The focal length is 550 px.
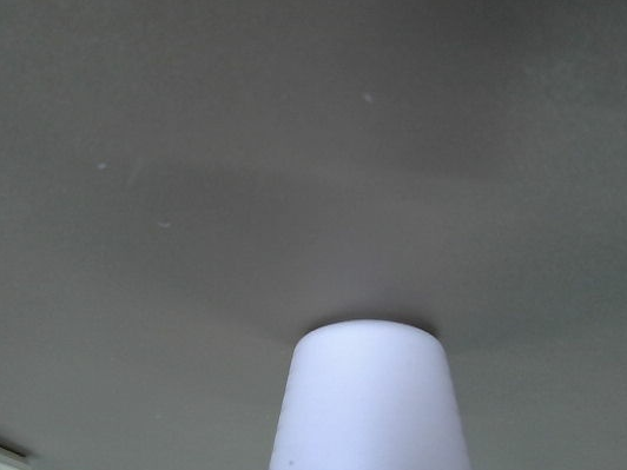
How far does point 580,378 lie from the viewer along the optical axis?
0.792 feet

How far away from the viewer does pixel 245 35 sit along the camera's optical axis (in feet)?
0.310

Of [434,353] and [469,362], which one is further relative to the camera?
[469,362]

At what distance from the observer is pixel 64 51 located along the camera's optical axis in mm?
100

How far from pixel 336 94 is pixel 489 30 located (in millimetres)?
29

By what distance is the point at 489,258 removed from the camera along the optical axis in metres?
0.153

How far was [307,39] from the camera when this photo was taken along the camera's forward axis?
9.5 cm

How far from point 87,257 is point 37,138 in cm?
5.2

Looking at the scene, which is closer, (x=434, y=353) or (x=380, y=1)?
(x=380, y=1)

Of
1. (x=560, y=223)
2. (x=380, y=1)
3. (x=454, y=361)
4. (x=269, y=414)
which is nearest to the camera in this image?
(x=380, y=1)

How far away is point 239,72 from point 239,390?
209mm

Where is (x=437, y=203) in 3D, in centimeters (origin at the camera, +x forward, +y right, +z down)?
(13.2, 3.0, -0.8)

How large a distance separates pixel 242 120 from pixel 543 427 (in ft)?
0.974

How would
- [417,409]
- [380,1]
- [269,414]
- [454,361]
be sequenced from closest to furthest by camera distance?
[380,1]
[417,409]
[454,361]
[269,414]

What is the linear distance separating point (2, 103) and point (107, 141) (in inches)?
0.79

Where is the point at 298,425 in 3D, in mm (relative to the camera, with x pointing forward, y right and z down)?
(173, -5, 61)

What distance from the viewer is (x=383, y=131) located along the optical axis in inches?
4.41

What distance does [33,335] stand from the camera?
221 mm

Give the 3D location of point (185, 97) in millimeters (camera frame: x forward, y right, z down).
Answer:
(107, -24, -26)

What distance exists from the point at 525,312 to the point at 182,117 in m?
0.132

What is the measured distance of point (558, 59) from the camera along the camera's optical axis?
9.5cm

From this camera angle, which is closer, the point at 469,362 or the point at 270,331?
the point at 270,331

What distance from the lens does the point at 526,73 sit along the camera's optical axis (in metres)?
0.098
